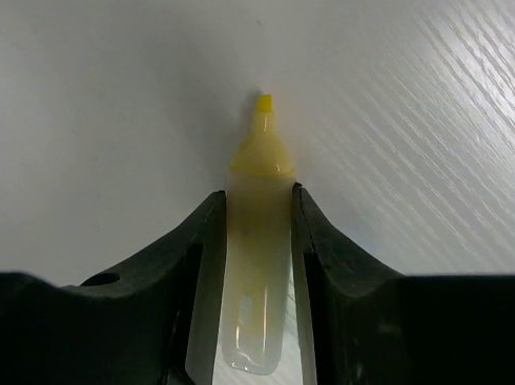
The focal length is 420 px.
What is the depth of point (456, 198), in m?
0.147
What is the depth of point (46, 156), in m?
0.161
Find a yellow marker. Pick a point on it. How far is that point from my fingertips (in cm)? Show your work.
Where the fingertips would meet: pixel (259, 198), depth ≈ 14.9 cm
Yellow marker: pixel (260, 205), depth ≈ 14.1 cm
Forward = object depth − fingertip depth = 14.1 − 14.9 = -0.8 cm
Right of the fingertips ≈ 0.0 cm
Down from the fingertips ≈ 0.1 cm
Straight-line distance = √(forward² + right² + down²) = √((-0.8)² + 0.0² + 0.1²) = 0.8 cm
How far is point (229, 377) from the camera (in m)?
0.171
